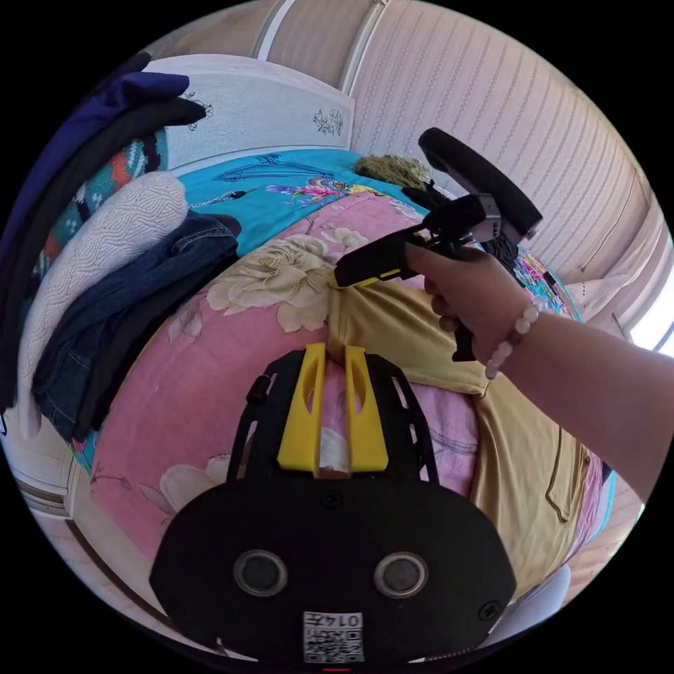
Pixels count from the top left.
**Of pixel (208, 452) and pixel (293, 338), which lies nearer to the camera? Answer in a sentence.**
Out of pixel (208, 452) and pixel (293, 338), closest to the camera is pixel (208, 452).

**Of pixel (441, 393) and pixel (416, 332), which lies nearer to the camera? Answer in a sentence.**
Out of pixel (441, 393) and pixel (416, 332), closest to the camera is pixel (441, 393).

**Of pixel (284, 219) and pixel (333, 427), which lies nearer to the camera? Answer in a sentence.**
Out of pixel (284, 219) and pixel (333, 427), closest to the camera is pixel (333, 427).

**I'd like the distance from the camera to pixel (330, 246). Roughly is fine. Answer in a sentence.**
Looking through the camera, pixel (330, 246) is about 0.32 m away.

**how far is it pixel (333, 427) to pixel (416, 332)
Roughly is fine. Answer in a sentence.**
Taking depth into account, pixel (333, 427) and pixel (416, 332) are 0.16 m apart.

